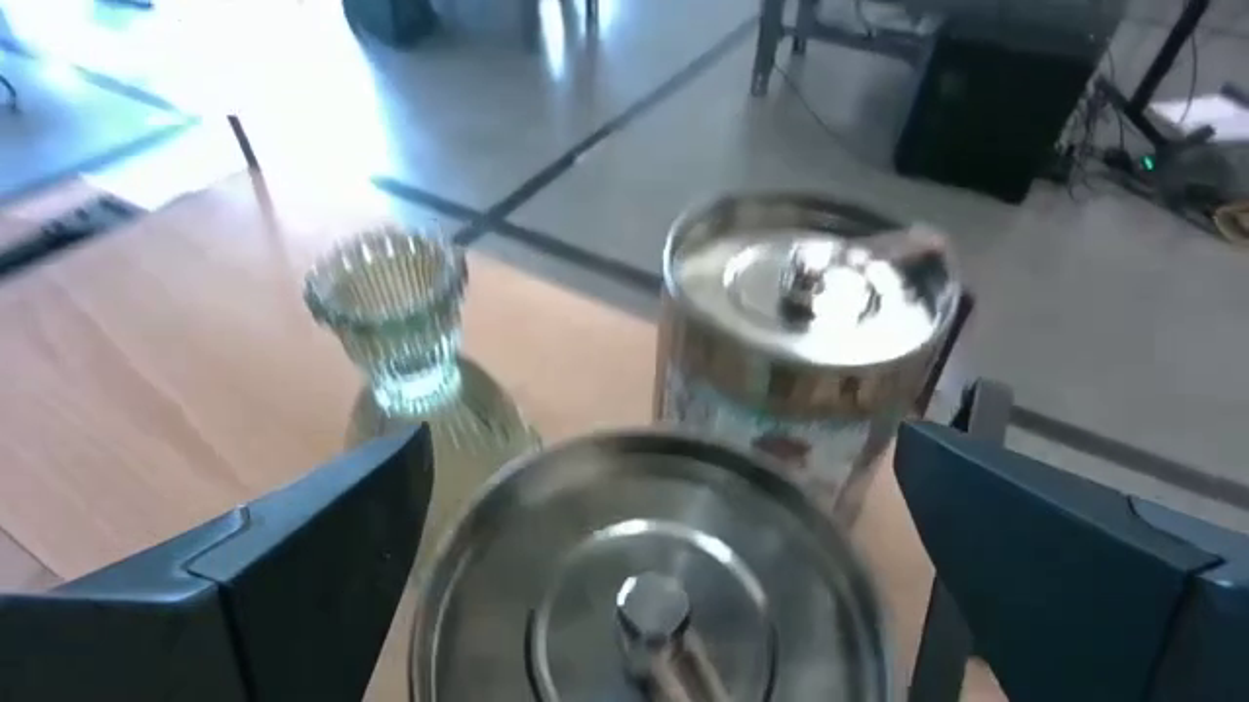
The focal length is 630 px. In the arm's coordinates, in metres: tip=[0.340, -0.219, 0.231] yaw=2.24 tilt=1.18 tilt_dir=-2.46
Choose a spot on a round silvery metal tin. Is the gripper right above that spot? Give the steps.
Round silvery metal tin: at (654, 568)
Going straight down, the gripper lands at: (680, 480)
Error right in the picture ≈ -0.005 m
Error up in the picture ≈ -0.015 m
Picture right, in the arm's axes = (cos(yaw), sin(yaw)) = (cos(2.24), sin(2.24)) = (-0.620, 0.784)
Picture up, in the arm's axes = (-sin(yaw), cos(yaw)) = (-0.784, -0.620)
Move = error right × picture right + error up × picture up = -0.005 × (-0.620, 0.784) + (-0.015) × (-0.784, -0.620) = (0.015, 0.005) m
New position = tip + move = (0.340, -0.219) + (0.015, 0.005) = (0.355, -0.214) m
Distance to move = √(0.015² + 0.005²) = 0.016 m
Lined up (within 0.02 m)? 0.016 < 0.02, so yes
